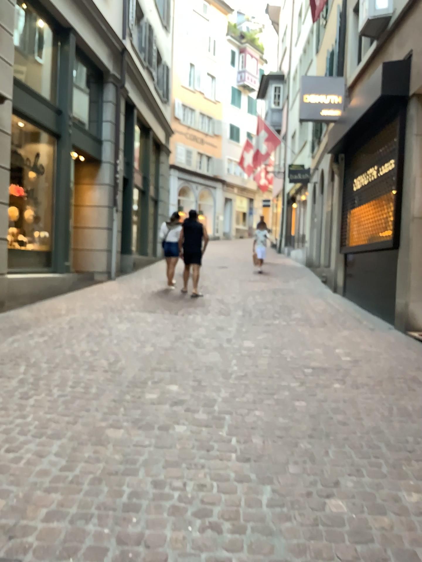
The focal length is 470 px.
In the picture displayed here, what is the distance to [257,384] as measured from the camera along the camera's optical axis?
3846 mm

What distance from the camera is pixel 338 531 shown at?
79.1 inches

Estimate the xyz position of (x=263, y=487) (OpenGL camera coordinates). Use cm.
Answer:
(26, -104, -232)

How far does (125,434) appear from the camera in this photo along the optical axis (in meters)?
2.87

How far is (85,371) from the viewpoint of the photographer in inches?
160

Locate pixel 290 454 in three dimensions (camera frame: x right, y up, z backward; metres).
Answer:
(0.45, -1.01, -2.66)

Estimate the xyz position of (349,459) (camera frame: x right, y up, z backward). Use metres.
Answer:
(0.77, -1.02, -2.62)

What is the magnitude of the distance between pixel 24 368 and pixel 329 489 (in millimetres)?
2803

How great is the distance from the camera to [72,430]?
292cm

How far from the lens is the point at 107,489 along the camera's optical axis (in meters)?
2.27

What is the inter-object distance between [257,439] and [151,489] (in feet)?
2.64

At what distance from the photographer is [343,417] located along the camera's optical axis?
320cm

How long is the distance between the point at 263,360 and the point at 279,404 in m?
1.09

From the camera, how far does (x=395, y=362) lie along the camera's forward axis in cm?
450

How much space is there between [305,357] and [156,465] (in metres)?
2.42

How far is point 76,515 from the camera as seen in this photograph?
207cm
